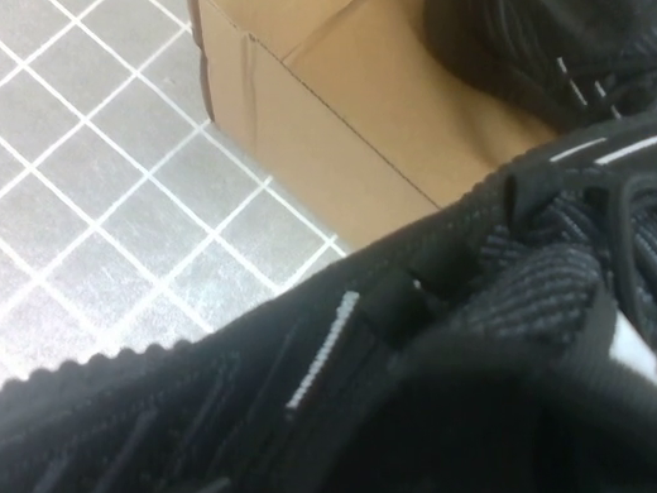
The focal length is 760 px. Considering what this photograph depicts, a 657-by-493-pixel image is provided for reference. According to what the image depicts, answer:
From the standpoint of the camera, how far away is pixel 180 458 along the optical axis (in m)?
0.127

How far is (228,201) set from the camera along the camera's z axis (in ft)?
1.352

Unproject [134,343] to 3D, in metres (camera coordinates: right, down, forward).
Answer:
(-0.099, 0.049, 0.384)

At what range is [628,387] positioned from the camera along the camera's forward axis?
9.1cm

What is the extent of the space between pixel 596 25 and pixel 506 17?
4.5cm

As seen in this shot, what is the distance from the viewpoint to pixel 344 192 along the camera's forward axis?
1.137ft

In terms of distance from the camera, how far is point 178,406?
0.131 meters

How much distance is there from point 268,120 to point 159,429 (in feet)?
0.781

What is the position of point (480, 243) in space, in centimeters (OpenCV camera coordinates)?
(2.5, -0.1, 12.8)

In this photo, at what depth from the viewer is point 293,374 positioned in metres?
0.129

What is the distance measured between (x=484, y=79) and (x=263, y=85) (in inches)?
6.12

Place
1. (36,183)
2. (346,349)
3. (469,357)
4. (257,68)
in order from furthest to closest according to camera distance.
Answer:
(36,183) → (257,68) → (346,349) → (469,357)

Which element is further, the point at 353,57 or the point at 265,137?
the point at 353,57

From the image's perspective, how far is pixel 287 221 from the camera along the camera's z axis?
0.412 meters

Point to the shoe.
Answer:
[521, 330]

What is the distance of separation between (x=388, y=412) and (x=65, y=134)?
34.9cm

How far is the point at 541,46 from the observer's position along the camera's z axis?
0.378 meters

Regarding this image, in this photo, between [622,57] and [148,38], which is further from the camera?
[148,38]
